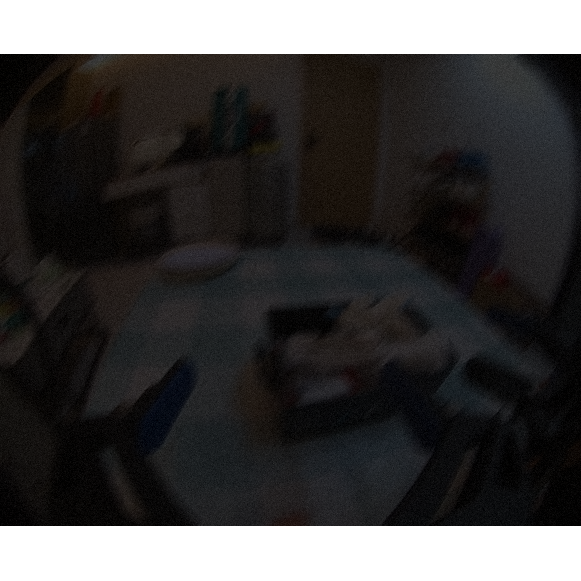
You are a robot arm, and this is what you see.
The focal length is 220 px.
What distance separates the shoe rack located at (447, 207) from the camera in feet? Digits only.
4.1
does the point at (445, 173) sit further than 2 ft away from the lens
Yes
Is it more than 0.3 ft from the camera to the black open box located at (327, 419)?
Yes
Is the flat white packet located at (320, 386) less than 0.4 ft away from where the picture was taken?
No
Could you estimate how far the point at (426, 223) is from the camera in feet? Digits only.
5.1
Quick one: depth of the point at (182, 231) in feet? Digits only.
5.5
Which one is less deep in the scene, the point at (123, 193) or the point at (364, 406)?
point at (364, 406)
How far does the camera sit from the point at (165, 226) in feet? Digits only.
5.7
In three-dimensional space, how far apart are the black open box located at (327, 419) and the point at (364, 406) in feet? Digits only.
0.1
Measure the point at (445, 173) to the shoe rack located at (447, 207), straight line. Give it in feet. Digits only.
0.9
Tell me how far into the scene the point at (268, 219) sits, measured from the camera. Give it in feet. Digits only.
5.8
